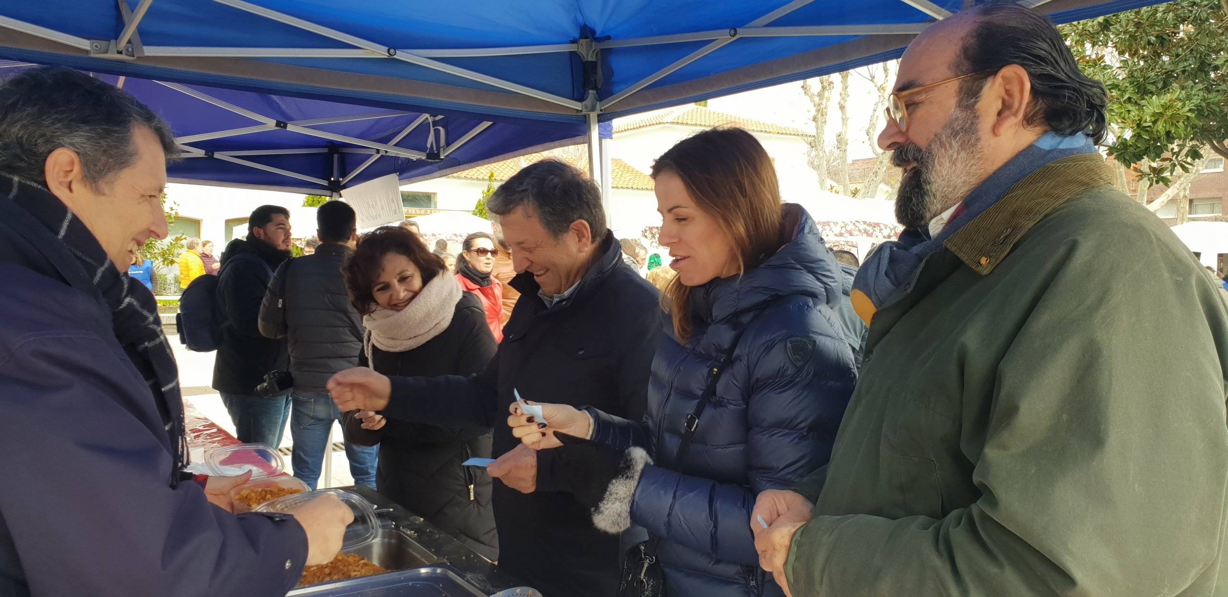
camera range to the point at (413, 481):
2.64 metres
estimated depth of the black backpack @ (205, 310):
4.18 metres
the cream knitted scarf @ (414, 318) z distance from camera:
2.69 metres
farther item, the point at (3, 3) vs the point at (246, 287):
The point at (246, 287)
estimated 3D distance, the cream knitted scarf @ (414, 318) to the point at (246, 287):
1.71 metres
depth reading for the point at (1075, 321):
1.18 metres
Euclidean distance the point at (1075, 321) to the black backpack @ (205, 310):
3.74 metres
